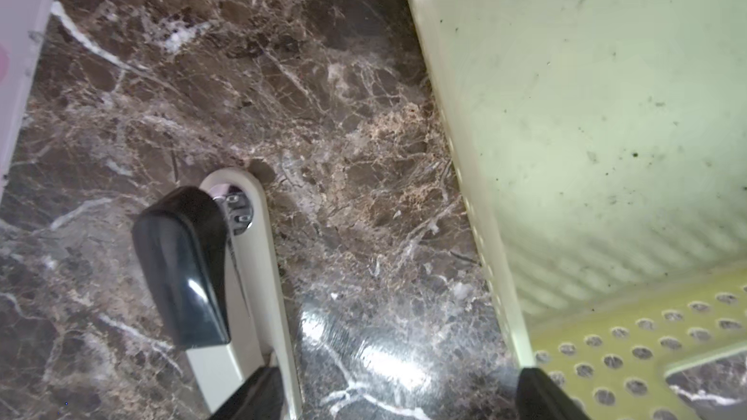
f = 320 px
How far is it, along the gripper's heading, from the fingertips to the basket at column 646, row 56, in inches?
Around 5 in

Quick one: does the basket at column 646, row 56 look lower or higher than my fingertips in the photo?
Higher

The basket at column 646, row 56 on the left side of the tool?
No

